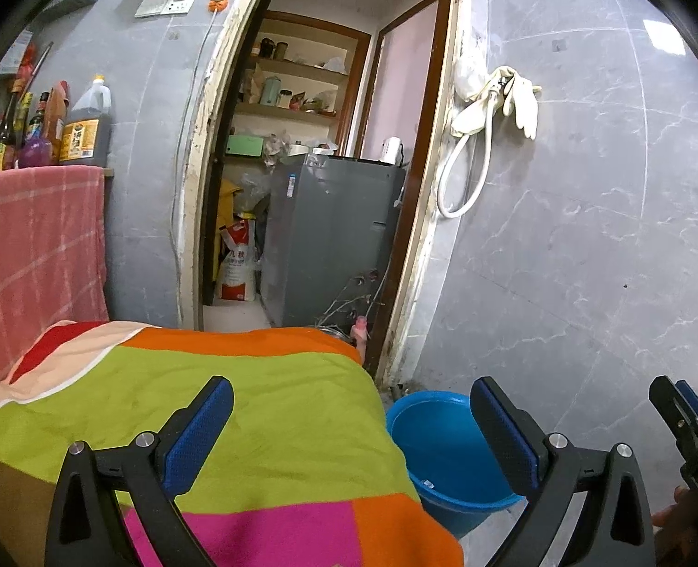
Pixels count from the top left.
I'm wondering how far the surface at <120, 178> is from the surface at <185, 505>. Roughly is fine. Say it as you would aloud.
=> Seventy-two centimetres.
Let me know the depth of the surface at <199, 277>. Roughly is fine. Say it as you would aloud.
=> Seventy-five centimetres.
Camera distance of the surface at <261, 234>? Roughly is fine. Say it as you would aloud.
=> One hundred sixty-one centimetres.
